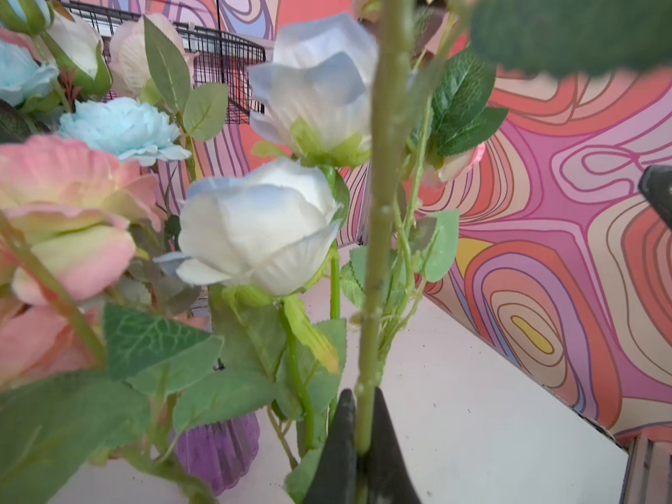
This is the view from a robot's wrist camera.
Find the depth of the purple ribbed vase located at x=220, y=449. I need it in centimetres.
32.6 cm.
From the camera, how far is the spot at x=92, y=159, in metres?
0.106 m.
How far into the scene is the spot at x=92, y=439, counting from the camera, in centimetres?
9.9 cm.
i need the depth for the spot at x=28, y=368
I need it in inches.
3.9 in.
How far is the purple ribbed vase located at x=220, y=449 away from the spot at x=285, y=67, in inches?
14.2 in.
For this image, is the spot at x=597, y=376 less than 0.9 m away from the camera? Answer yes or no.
Yes.
